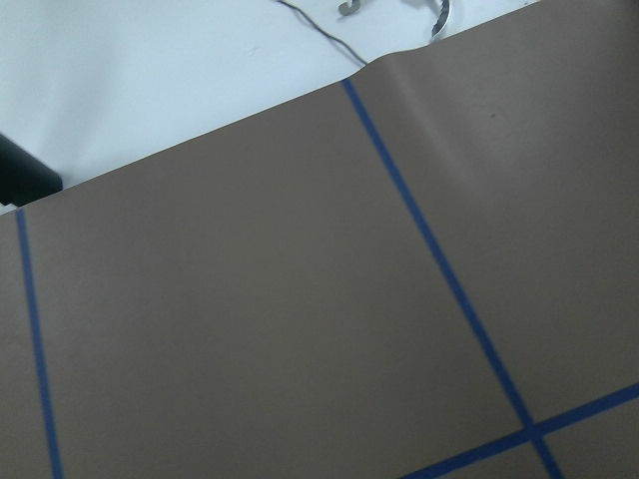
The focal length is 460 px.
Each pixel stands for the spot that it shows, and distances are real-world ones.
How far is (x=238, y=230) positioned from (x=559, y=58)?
1.269 feet

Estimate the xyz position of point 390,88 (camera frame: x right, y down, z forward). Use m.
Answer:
(0.078, -0.169, 0.510)

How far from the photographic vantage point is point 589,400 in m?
0.377

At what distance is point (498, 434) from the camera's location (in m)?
0.378

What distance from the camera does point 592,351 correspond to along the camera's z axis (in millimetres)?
389

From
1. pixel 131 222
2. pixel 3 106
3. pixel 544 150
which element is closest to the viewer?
pixel 544 150

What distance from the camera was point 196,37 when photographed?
0.722m

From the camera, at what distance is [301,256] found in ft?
1.505

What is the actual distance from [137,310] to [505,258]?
1.179 feet

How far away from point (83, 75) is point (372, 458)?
696 mm

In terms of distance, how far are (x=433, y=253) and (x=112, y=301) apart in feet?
1.062

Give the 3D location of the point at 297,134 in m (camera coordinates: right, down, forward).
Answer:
(-0.025, -0.118, 0.509)

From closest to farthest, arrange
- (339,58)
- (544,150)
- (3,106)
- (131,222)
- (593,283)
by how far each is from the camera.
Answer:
(593,283) → (544,150) → (131,222) → (339,58) → (3,106)

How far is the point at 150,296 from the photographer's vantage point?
18.40 inches

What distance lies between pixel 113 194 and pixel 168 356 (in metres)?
0.198

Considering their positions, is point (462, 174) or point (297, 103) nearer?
point (462, 174)

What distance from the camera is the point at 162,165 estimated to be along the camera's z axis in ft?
1.706

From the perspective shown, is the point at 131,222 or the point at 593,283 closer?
the point at 593,283

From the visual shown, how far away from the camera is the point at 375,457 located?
386 millimetres

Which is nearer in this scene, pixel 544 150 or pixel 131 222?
pixel 544 150

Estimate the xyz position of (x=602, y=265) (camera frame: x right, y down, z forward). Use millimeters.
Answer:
(251, 21, 412)

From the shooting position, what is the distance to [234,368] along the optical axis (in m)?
0.429

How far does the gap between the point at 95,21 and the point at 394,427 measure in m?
0.777
